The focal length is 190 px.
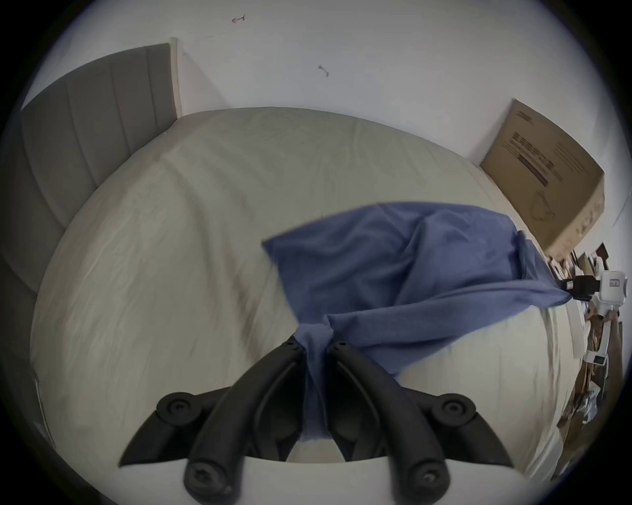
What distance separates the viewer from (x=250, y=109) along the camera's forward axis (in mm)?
518

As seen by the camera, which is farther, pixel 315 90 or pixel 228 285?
pixel 315 90

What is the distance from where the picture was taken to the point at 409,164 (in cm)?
38.2

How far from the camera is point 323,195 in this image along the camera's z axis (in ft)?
0.817

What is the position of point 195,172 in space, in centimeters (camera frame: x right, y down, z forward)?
(-20.2, -13.5, 25.1)

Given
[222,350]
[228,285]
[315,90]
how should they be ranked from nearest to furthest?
[222,350] < [228,285] < [315,90]

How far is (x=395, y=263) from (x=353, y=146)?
0.317m

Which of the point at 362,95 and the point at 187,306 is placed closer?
the point at 187,306

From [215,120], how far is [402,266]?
2.091 feet

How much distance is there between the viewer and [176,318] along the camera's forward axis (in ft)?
0.426

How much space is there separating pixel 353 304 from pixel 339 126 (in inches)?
20.51

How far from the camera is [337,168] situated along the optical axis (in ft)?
0.989

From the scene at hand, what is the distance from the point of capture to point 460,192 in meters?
0.365

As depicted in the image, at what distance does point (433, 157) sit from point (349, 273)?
57.2cm

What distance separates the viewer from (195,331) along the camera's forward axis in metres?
0.128

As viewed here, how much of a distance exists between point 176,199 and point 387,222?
29.1 centimetres

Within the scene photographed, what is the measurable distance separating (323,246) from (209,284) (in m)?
0.118

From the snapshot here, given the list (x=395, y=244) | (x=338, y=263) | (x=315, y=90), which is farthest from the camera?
(x=315, y=90)

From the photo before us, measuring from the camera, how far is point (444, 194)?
0.331 metres

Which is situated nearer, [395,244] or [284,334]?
[284,334]

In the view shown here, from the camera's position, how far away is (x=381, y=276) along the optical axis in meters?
0.178

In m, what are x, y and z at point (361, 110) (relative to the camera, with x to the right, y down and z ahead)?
(0.179, -0.568, 0.591)

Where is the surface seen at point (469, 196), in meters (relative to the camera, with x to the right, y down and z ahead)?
(0.401, -0.148, 0.368)
